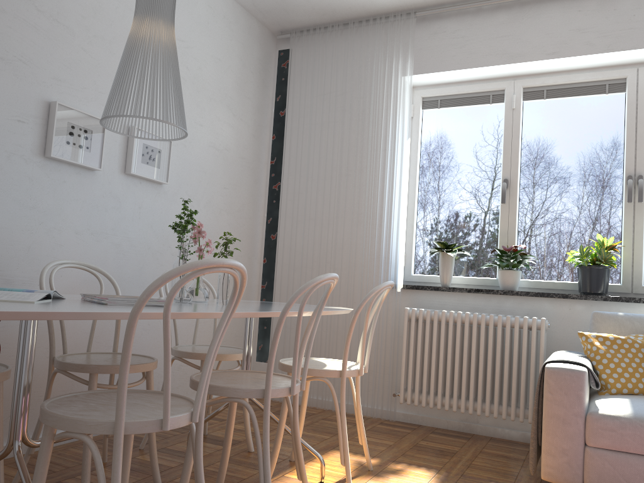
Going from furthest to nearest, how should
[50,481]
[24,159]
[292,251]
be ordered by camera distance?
[292,251] → [24,159] → [50,481]

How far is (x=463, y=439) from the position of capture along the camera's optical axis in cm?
344

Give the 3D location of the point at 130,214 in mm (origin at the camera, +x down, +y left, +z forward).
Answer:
(-213, 1098, 3197)

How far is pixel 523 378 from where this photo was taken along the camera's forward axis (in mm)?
3305

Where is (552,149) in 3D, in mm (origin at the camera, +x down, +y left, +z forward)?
(-695, -1571, 3802)

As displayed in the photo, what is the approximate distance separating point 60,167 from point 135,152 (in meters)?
0.48

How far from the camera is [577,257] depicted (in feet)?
11.4

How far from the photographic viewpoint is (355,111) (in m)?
4.12

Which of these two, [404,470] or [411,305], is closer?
[404,470]

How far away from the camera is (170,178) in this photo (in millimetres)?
3490

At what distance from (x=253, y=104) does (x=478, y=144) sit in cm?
172

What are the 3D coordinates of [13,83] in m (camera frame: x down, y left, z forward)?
(-0.76, 1.40, 2.54)

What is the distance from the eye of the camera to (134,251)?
3.23m

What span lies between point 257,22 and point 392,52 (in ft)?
3.60

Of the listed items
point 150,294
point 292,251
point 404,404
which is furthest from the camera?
point 292,251

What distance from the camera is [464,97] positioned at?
4.08 m

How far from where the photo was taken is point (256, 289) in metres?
4.40

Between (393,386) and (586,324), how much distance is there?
128cm

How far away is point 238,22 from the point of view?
409 cm

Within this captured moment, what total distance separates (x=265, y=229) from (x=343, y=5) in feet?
5.79

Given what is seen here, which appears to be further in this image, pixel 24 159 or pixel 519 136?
pixel 519 136

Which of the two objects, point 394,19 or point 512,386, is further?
point 394,19

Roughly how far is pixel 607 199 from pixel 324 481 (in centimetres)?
256
